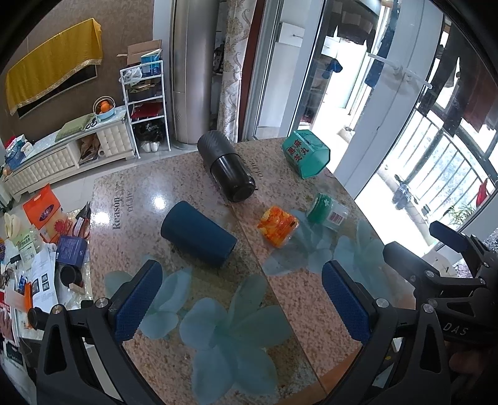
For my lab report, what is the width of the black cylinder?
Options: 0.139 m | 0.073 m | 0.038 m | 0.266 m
0.073 m

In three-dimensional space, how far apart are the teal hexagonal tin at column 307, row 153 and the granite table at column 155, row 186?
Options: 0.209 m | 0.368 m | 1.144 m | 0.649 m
0.368 m

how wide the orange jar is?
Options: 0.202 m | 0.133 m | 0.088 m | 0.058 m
0.058 m

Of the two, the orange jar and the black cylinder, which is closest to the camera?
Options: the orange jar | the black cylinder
the orange jar

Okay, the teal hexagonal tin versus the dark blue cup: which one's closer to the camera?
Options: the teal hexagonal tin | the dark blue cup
the dark blue cup

